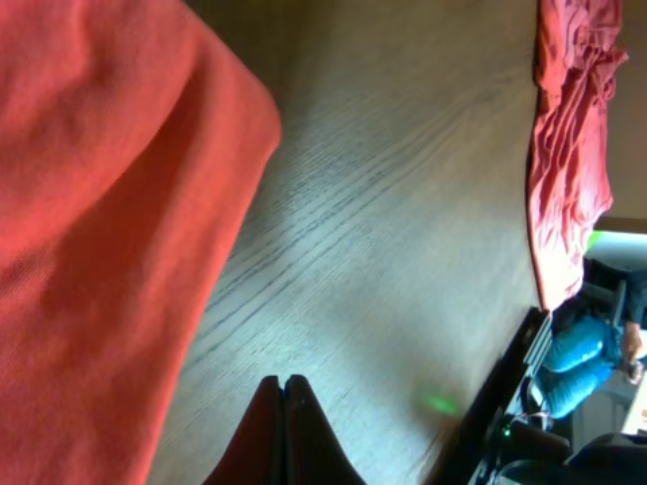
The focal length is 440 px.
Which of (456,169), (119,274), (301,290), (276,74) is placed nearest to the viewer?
(119,274)

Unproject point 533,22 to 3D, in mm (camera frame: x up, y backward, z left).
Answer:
(232, -478, -220)

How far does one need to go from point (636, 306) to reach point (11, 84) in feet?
8.399

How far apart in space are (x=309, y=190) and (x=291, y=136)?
3.4cm

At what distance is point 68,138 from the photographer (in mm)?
115

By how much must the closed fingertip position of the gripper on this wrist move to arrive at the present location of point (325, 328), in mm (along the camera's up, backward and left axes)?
(-22, -194, -10)

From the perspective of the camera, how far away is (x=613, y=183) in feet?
2.708

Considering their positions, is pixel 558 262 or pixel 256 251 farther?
pixel 558 262

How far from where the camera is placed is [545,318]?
0.605 metres

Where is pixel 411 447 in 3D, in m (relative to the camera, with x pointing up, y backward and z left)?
(-0.188, -0.406, -0.080)

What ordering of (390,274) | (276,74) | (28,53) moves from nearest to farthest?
(28,53), (276,74), (390,274)

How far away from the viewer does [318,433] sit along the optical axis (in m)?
0.068

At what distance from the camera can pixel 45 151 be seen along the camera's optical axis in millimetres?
111

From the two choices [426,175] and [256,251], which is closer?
[256,251]

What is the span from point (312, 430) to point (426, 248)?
12.52 inches

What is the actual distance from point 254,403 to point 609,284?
8.435ft

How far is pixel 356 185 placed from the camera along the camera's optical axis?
11.48 inches

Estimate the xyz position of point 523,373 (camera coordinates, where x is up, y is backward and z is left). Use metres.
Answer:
(-0.156, -0.537, -0.236)

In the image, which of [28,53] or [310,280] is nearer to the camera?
[28,53]

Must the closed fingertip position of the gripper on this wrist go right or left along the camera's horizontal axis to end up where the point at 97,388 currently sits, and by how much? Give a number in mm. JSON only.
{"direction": "left", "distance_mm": 60}

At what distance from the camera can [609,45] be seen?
0.619 m

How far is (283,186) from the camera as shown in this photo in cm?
24.4

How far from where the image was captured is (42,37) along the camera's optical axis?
107mm

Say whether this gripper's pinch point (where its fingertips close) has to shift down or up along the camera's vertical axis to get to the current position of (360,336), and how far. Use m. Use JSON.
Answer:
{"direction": "down", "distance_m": 0.034}

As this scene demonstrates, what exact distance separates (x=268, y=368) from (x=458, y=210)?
9.48 inches

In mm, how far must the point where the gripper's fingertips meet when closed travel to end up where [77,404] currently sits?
72

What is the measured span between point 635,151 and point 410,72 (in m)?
0.653
